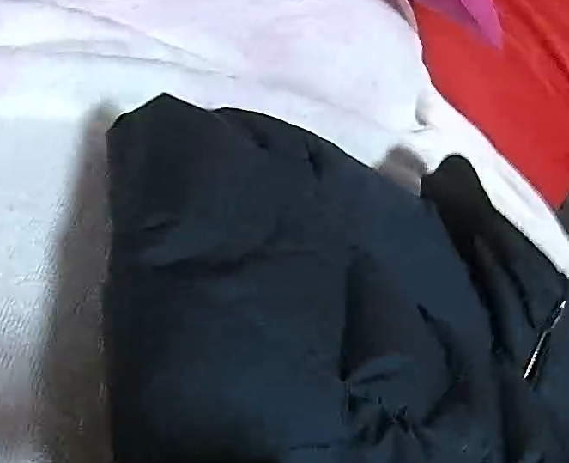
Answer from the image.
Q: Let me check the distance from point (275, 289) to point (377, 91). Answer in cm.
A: 29.4 centimeters
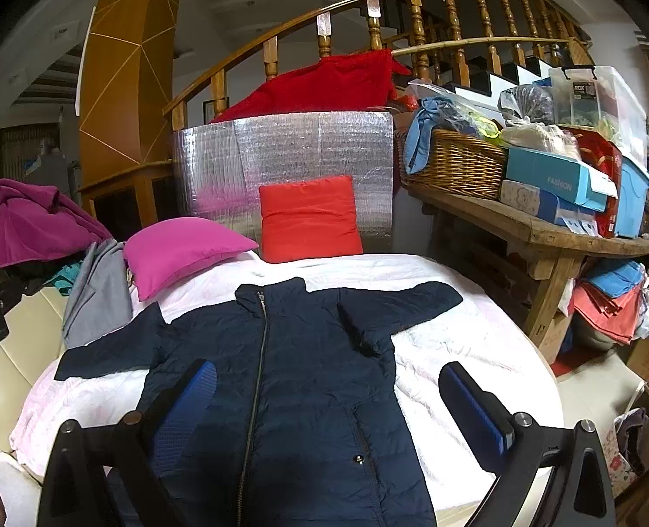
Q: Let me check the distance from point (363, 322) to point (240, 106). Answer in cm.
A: 107.9 centimeters
